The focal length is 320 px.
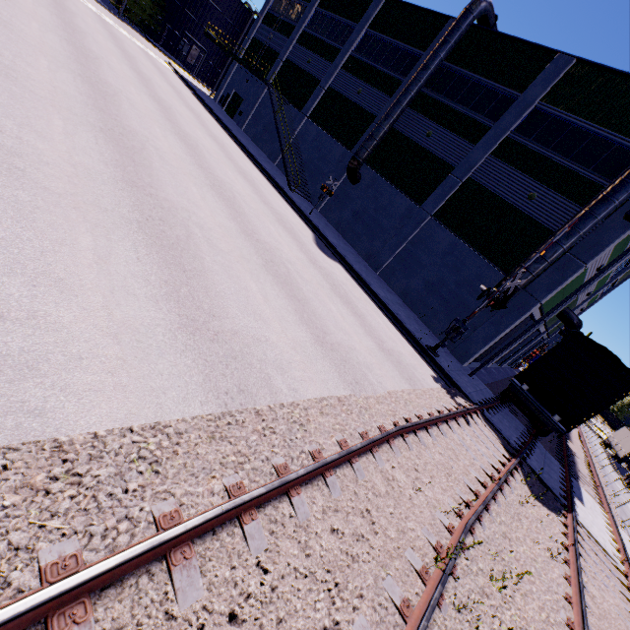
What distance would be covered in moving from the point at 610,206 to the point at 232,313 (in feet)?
55.4

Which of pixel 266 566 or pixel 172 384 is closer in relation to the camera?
pixel 266 566

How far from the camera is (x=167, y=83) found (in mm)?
25312

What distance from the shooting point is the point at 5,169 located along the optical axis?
209 inches

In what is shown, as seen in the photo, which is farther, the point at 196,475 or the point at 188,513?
the point at 196,475

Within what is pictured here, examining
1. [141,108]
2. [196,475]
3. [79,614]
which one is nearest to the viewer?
[79,614]

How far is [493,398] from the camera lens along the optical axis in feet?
53.7

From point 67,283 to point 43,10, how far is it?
21.1m

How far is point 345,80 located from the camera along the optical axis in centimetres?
2588

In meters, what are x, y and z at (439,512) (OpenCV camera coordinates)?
(2.38, 3.78, 6.03)

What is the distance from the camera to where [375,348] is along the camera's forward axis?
35.9 ft

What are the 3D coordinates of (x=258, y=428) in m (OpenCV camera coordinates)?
(-0.83, 1.67, 4.64)

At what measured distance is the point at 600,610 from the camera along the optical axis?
7.26 m

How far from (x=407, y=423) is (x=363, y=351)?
300 centimetres

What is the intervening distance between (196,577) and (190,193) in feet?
33.6

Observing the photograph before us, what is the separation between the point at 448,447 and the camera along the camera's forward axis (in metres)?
8.54

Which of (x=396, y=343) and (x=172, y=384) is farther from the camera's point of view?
(x=396, y=343)

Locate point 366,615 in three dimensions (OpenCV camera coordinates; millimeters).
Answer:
(585, 3405, 3566)

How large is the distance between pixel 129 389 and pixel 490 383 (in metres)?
21.4

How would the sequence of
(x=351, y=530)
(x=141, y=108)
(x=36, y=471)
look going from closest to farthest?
(x=36, y=471), (x=351, y=530), (x=141, y=108)

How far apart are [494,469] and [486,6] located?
2529cm

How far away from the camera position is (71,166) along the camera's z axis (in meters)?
6.73

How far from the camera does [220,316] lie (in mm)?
6285
